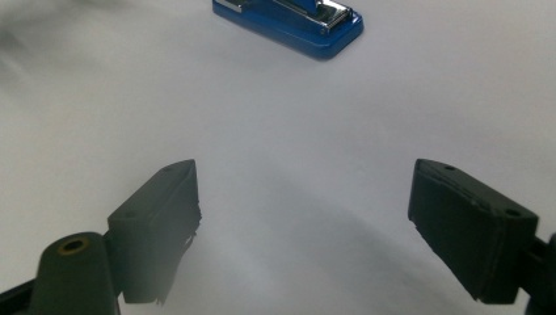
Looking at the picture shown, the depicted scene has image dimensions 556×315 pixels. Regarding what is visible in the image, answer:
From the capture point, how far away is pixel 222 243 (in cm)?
13.8

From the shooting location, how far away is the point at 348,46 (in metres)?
0.202

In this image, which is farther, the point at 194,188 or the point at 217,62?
the point at 217,62

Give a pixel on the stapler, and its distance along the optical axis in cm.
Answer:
(293, 20), 20.3 cm

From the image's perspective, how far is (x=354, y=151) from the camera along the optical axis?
0.154 m

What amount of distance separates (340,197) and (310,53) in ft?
0.350

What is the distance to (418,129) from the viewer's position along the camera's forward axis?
0.512 ft

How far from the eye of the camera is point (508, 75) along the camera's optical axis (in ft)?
0.548

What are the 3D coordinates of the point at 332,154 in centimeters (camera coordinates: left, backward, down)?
(-3.0, -15.5, -0.2)

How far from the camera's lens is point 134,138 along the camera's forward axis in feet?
0.604

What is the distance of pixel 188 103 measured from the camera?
195 millimetres

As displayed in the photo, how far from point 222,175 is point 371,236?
83 millimetres

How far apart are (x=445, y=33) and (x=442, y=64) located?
33 mm

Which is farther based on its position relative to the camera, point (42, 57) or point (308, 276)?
point (42, 57)

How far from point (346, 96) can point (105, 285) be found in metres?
0.158

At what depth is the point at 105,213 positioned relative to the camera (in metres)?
0.157

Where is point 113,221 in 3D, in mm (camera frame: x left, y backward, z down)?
(37, -63, 14)

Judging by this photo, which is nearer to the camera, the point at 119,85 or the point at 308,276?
the point at 308,276
